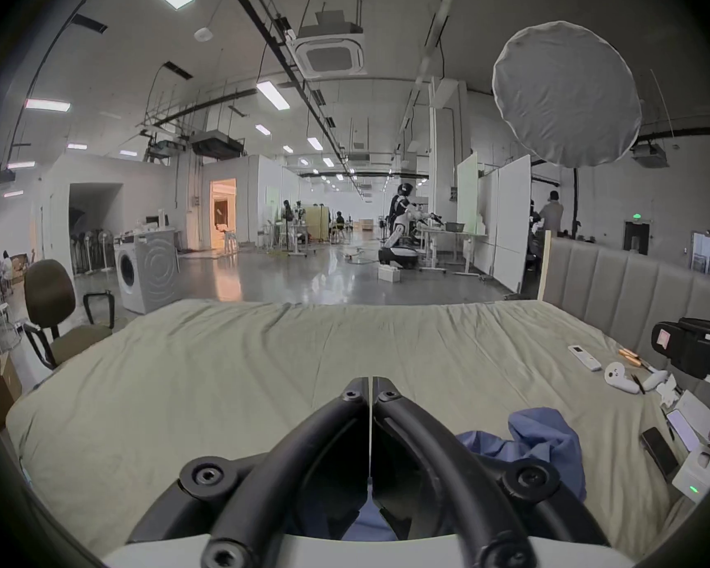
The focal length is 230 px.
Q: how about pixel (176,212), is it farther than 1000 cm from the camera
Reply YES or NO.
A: NO
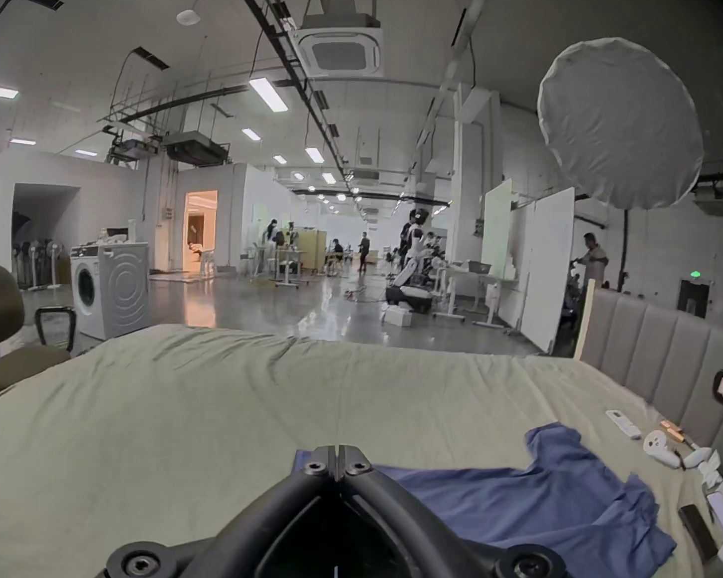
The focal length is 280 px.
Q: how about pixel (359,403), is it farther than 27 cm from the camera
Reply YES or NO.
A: YES
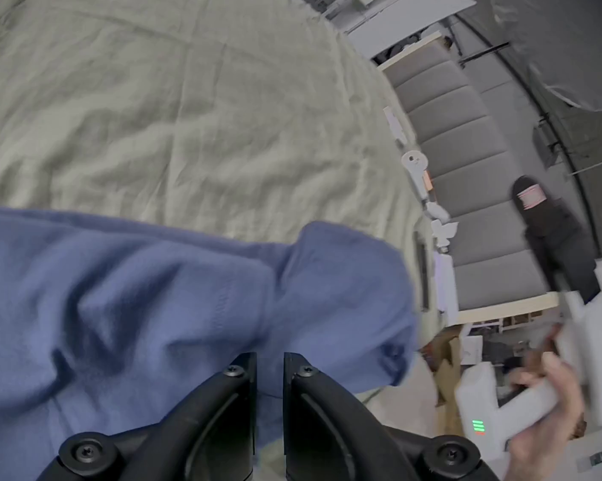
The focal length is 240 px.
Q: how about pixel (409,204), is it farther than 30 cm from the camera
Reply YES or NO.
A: YES
